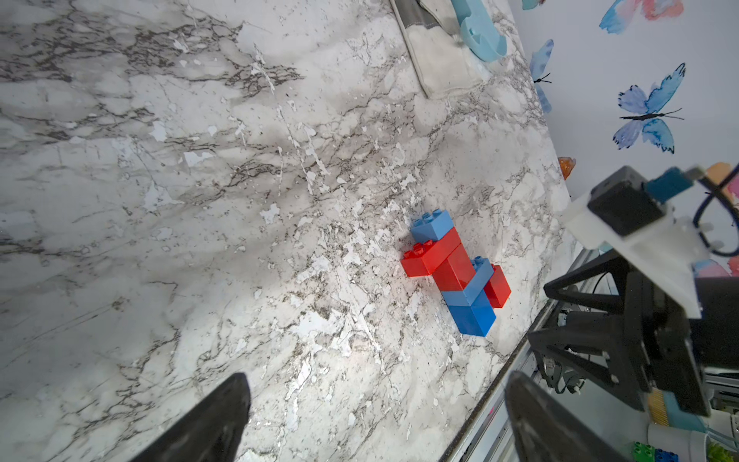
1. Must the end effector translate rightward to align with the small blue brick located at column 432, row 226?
Yes
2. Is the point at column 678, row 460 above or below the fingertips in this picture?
Below
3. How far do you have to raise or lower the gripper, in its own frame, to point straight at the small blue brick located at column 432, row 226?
Down: 2.4 centimeters
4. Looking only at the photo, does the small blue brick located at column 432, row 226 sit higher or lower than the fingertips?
Higher
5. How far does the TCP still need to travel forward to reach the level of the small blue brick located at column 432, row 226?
About 17.6 centimeters
